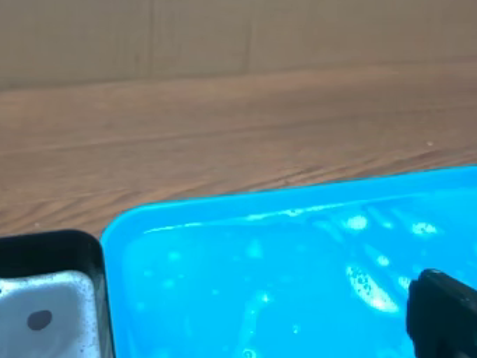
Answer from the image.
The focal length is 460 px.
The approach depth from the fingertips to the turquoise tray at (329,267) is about 0.185 metres.
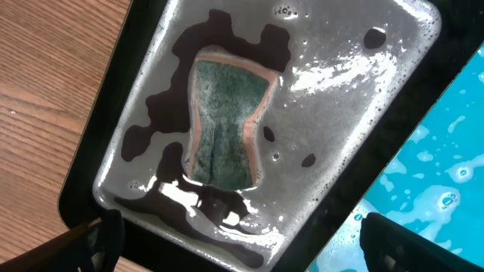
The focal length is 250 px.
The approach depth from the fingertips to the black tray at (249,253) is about 0.080 metres.
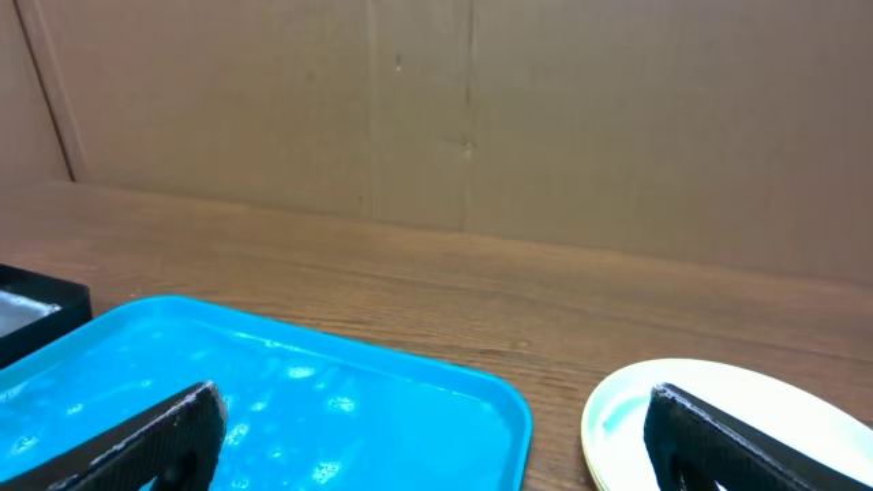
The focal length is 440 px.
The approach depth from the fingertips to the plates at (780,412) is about 0.164 metres.
